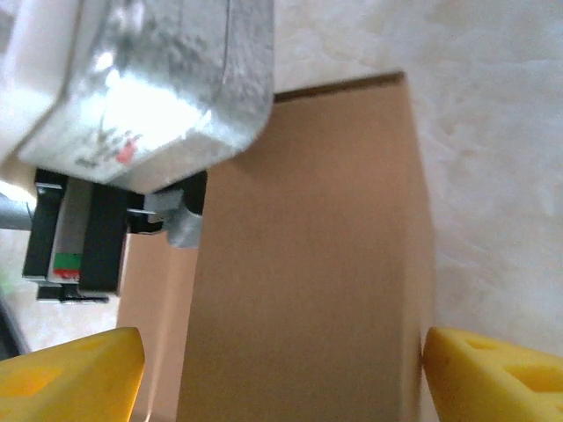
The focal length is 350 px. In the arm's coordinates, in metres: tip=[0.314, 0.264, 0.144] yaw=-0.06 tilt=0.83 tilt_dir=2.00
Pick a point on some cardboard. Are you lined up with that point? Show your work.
Cardboard: pixel (313, 301)
Going straight down, the gripper lands at: (284, 345)
Error right in the image ≈ 0.015 m
Error up in the image ≈ 0.011 m
Image right, in the arm's axes = (cos(yaw), sin(yaw)) = (cos(-0.06), sin(-0.06)) = (0.998, -0.060)
Image up, in the arm's axes = (-sin(yaw), cos(yaw)) = (0.060, 0.998)
Move = error right * image right + error up * image up = 0.015 * (0.998, -0.060) + 0.011 * (0.060, 0.998) = (0.016, 0.010) m
Goal = tip + move = (0.314, 0.264) + (0.016, 0.010) = (0.330, 0.274) m
Distance to move = sqrt(0.016^2 + 0.010^2) = 0.019 m
Lined up (within 0.02 m)? 0.019 < 0.02, so yes
